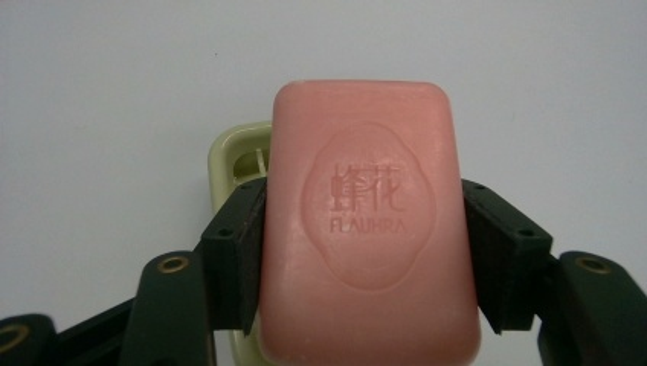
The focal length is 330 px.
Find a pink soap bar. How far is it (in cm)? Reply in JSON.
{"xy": [370, 298], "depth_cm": 7.3}
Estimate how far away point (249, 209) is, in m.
0.080
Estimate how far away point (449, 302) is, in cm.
7.4
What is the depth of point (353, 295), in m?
0.073
